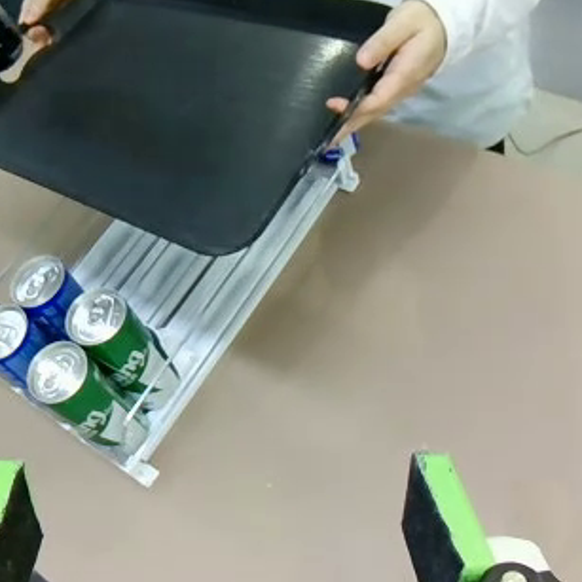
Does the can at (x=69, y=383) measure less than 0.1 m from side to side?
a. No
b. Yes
b
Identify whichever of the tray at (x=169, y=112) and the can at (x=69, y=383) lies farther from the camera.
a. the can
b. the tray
b
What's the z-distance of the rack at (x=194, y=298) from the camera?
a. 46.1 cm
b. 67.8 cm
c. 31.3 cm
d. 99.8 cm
b
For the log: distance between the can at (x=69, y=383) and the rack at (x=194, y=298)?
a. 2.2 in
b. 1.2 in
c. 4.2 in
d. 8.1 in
d
